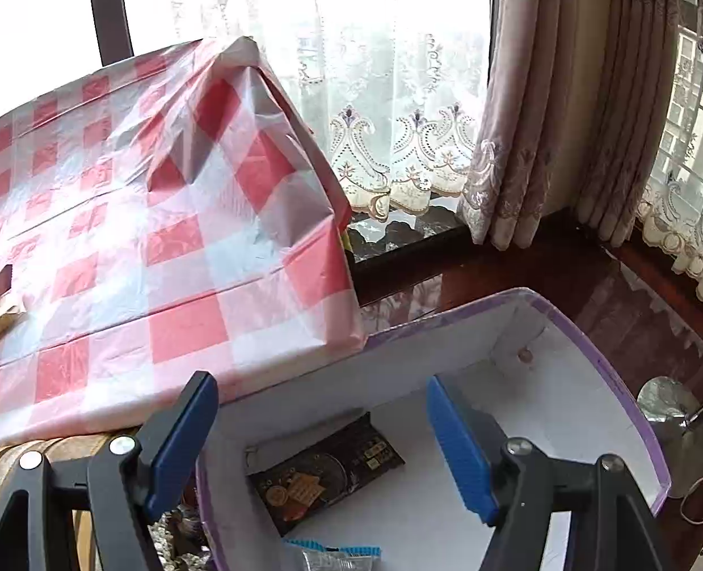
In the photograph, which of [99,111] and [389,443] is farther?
[99,111]

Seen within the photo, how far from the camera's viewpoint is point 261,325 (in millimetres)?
230

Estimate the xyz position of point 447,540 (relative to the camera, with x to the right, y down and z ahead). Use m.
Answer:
(0.089, 0.222, 0.238)

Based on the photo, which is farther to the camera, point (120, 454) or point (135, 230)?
point (135, 230)

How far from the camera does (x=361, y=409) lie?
1.070 feet

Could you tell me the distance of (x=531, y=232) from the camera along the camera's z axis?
3.571 ft

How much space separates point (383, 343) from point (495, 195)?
0.91 m

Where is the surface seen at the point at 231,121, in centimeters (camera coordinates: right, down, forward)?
(-11.9, -16.7, 31.1)

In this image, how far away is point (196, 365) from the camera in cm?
20.4

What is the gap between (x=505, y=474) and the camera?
0.07 m

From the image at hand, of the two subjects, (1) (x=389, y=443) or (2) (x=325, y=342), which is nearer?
(2) (x=325, y=342)

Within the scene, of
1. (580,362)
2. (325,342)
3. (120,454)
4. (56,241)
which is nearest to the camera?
(120,454)

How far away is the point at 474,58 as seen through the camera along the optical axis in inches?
34.63

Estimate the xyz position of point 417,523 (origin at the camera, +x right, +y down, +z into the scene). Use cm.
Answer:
(6.3, 20.8, 25.1)

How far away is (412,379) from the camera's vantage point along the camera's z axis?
1.079 ft

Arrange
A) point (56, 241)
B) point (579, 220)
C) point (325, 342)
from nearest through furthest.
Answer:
point (325, 342), point (56, 241), point (579, 220)

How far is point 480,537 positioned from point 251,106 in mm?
451

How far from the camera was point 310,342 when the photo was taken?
22.2 cm

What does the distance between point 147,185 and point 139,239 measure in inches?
4.49

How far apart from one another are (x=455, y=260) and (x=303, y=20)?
0.94m

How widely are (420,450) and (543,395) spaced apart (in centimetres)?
13.9

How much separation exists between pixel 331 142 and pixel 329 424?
2.721 feet

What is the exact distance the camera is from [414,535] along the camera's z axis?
0.798 ft
